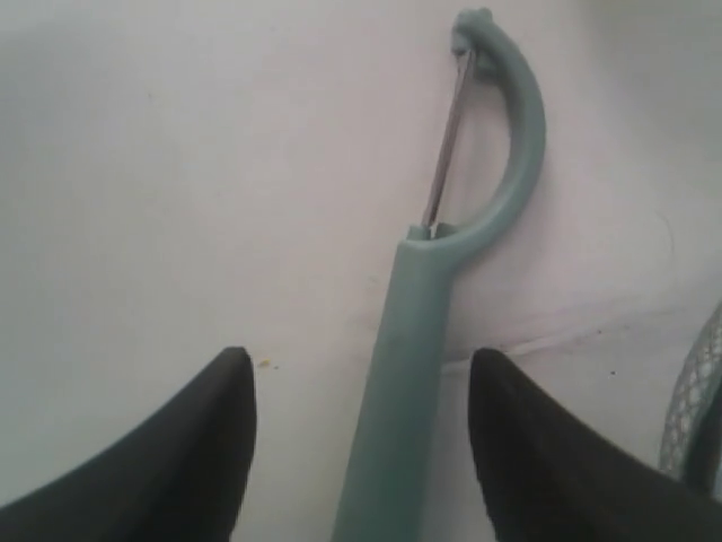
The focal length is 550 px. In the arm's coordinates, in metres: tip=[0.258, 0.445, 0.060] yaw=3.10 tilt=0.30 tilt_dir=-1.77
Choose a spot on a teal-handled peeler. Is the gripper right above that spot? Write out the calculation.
Teal-handled peeler: pixel (381, 496)
Going straight down, the gripper lands at: (348, 344)
Error right in the image ≈ 0.008 m
Error up in the image ≈ -0.036 m
Image right, in the arm's axes = (cos(yaw), sin(yaw)) = (cos(3.10), sin(3.10)) = (-0.999, 0.042)
Image up, in the arm's axes = (-sin(yaw), cos(yaw)) = (-0.042, -0.999)
Move = error right * image right + error up * image up = 0.008 * (-0.999, 0.042) + (-0.036) * (-0.042, -0.999) = (-0.006, 0.036) m
Goal = tip + move = (0.258, 0.445) + (-0.006, 0.036) = (0.252, 0.481) m
Distance to move = sqrt((-0.006)^2 + 0.036^2) = 0.036 m
Lined up (within 0.02 m)? 0.036 >= 0.02, so no
